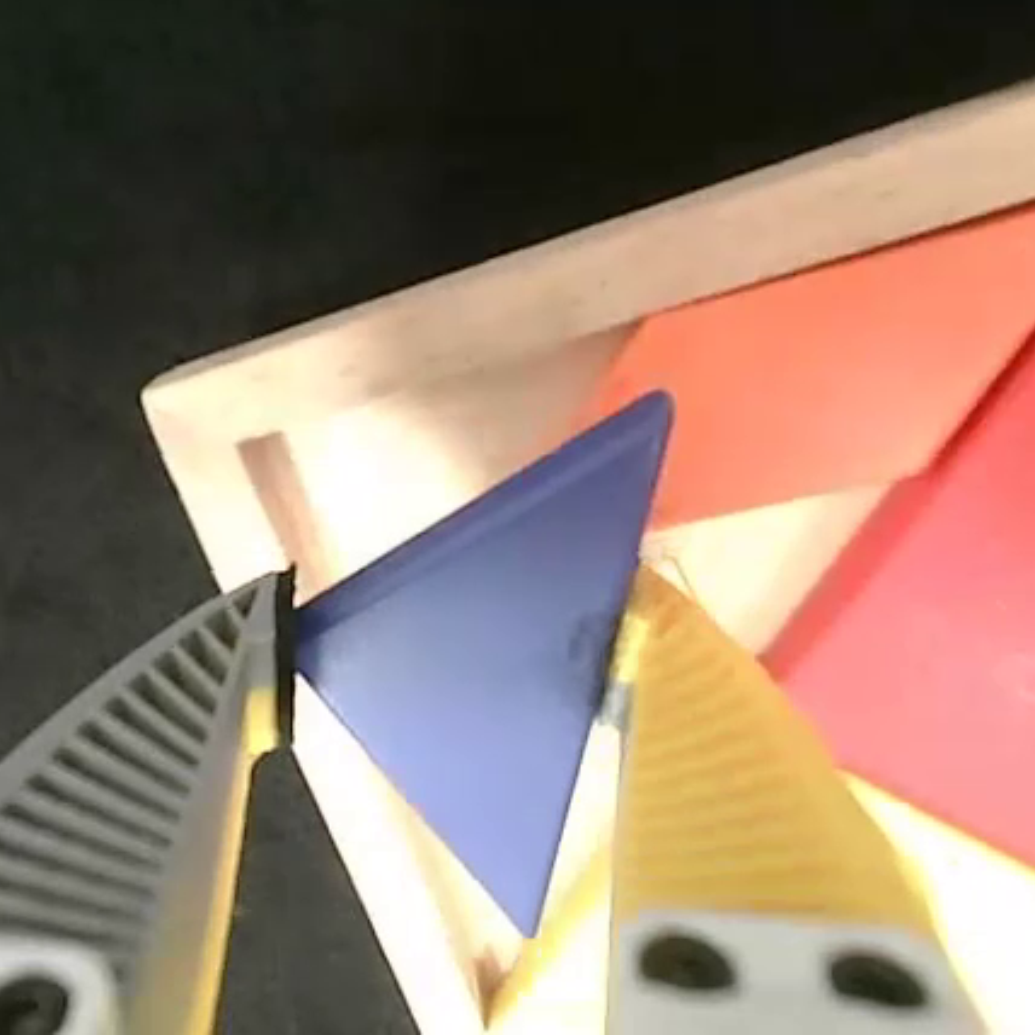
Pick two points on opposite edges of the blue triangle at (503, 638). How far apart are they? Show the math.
Actual size: about 3.0 cm
Endpoints: (332, 590), (604, 667)
Apparent size = sqrt((604 - 332)^2 + (667 - 590)^2) = 283 px
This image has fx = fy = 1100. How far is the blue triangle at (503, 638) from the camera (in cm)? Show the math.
Distance from the camera = focal length * actual size / apparent size = 1100 * 3.0 / 283 = 11.7 cm
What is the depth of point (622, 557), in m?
0.11
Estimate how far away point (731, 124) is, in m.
0.12
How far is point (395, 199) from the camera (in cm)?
13.0
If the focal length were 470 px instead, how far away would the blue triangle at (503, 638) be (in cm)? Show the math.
Distance from the camera = focal length * actual size / apparent size = 470 * 3.0 / 283 = 5.0 cm
